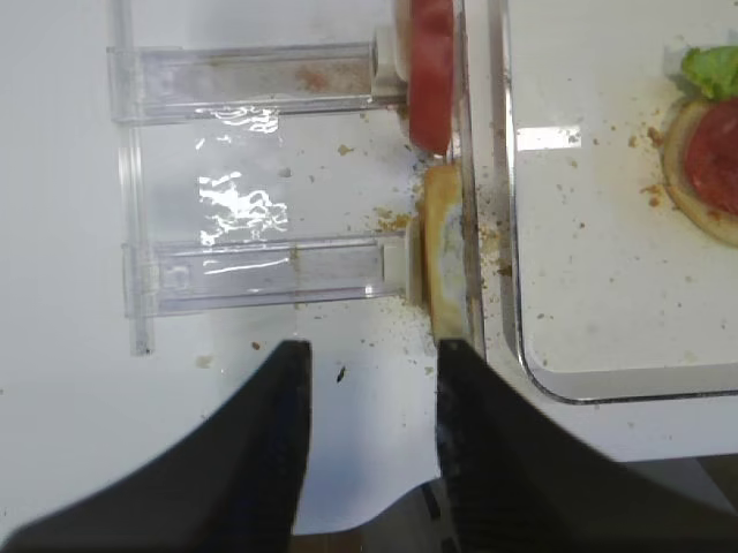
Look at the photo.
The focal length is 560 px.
In which direction and by how much should the end effector translate sideways to align with the tray at (x=629, y=304) in cm? Roughly is fine. Don't use digits.
Fourteen centimetres right
Required end-effector translation to the tomato slice at (x=431, y=48) in cm? Roughly is fine. Don't use digits.
Three centimetres right; six centimetres up; fifteen centimetres forward
How much more forward travel do the fingers need to be level with the tray at (x=629, y=304) in cm? Roughly is fine. Don't use digits.
Seventeen centimetres
